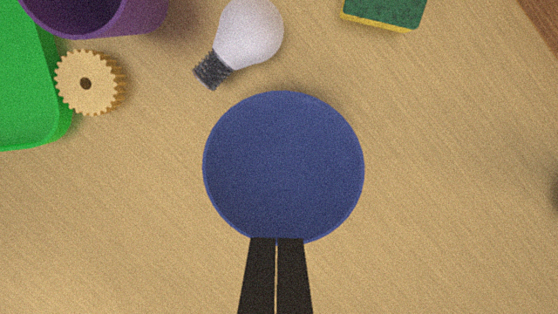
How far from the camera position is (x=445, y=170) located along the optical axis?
0.950ft

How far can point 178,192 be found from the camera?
31.9 centimetres

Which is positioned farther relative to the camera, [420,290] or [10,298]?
[10,298]

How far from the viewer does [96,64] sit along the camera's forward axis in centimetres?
27.6

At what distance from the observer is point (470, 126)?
0.911ft

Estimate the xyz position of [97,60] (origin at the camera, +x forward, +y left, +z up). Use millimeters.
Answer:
(275, 158, 84)

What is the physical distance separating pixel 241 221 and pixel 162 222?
10.1 centimetres

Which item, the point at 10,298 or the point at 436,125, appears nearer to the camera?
the point at 436,125

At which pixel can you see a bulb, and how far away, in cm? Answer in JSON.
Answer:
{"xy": [241, 40], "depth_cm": 22.9}

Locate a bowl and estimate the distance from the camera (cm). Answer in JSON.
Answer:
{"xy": [283, 167], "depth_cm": 29.8}

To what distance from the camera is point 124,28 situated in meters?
0.220

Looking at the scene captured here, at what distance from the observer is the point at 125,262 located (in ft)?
1.139

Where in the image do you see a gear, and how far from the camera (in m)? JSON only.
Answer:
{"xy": [80, 85], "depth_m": 0.283}

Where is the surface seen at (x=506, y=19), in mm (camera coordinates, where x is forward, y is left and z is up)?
(253, -182, 110)

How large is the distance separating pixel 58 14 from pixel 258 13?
0.460 feet

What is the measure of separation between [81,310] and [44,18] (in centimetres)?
32.5

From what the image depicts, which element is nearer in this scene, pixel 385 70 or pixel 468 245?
pixel 385 70

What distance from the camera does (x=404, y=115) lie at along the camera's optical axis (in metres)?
0.280

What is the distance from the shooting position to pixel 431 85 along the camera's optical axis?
0.271m

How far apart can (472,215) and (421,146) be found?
0.086 metres
